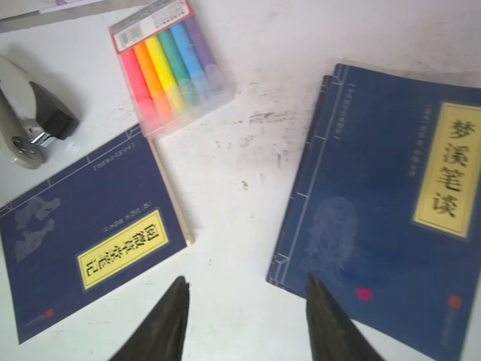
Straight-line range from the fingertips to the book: 14.5 centimeters.
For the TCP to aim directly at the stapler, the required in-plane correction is 23.9 centimeters to the left and 3.6 centimeters up.
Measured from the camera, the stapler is 23.4 centimeters away.
